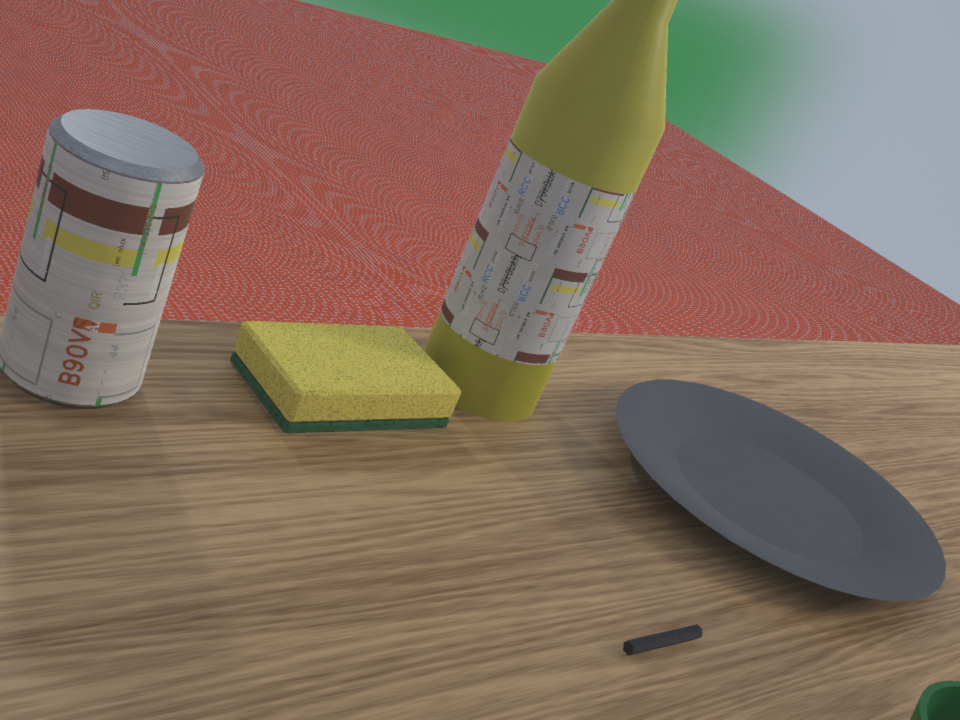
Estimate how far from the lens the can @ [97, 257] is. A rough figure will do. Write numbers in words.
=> Nineteen inches
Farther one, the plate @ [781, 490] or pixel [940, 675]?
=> The plate @ [781, 490]
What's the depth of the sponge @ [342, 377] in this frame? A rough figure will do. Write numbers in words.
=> Twenty-three inches
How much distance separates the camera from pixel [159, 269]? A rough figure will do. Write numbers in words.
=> Twenty inches
